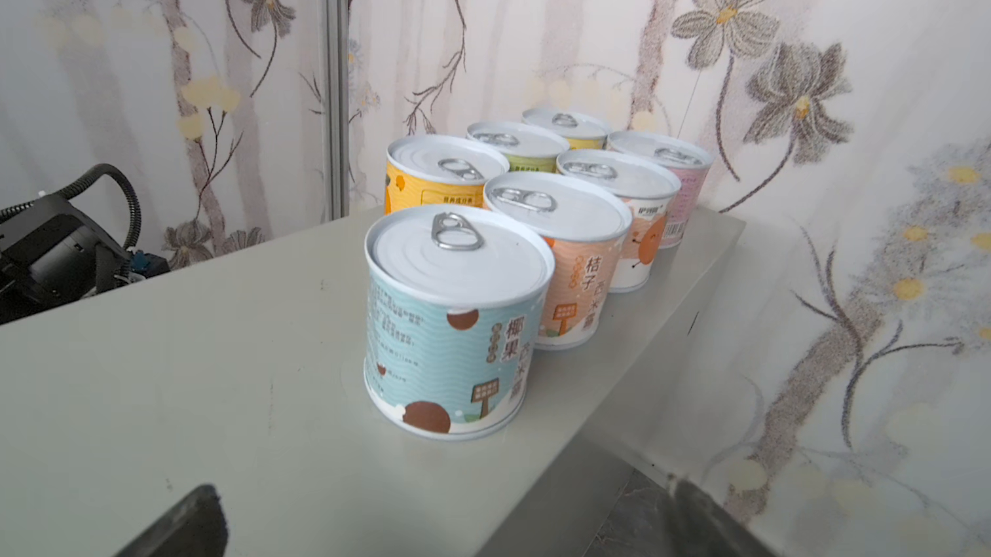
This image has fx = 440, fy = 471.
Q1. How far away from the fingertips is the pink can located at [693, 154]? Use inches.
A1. 12.8 inches

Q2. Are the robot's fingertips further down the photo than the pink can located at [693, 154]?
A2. Yes

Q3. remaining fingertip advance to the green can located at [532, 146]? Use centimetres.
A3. 24.5 centimetres

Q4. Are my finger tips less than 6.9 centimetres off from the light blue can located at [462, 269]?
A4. No

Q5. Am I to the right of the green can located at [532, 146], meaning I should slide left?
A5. No

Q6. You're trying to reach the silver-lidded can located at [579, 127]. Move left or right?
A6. Right

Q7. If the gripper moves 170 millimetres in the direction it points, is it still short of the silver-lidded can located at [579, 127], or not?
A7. Yes

